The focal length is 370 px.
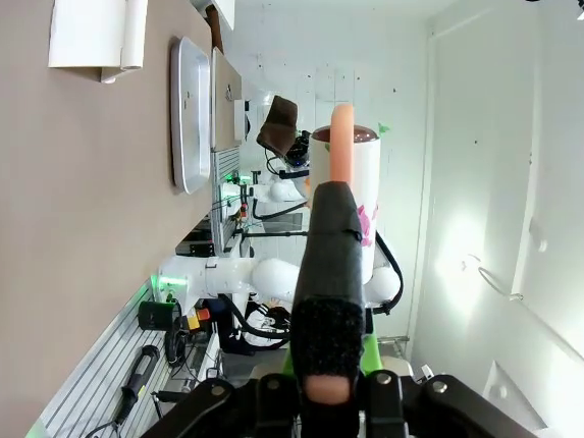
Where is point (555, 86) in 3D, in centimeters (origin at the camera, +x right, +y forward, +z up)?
(155.9, 169.9, 79.2)

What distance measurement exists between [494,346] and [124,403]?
2609 mm

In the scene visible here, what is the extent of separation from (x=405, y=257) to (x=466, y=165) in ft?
4.575

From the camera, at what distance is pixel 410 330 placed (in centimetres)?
418.8

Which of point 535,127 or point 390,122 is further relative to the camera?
point 390,122

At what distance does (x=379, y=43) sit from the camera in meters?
3.561

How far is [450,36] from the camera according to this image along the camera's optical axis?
9.974 ft

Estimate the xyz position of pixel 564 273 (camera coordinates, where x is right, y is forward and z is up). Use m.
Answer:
(1.557, 1.706, -0.316)

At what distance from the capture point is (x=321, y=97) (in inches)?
145.79

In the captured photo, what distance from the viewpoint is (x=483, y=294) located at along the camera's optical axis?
2.630 m

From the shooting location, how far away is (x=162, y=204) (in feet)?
2.354

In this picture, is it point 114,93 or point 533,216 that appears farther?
point 533,216

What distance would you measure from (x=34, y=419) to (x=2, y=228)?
0.186 meters

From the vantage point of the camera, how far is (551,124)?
1793mm

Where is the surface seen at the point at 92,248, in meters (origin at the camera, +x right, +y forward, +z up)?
(-0.258, 0.431, -0.038)

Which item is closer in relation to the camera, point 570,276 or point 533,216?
point 570,276

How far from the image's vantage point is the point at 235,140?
9.088ft

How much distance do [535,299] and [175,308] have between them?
2.132 meters

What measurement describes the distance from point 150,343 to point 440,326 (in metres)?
3.165

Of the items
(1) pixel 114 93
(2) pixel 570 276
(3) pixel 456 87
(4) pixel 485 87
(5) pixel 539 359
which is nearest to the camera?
(1) pixel 114 93

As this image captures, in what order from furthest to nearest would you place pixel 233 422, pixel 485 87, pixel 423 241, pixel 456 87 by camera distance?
1. pixel 423 241
2. pixel 456 87
3. pixel 485 87
4. pixel 233 422

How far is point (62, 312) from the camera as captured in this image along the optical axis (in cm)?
35.0

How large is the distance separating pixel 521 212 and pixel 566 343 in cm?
94.1
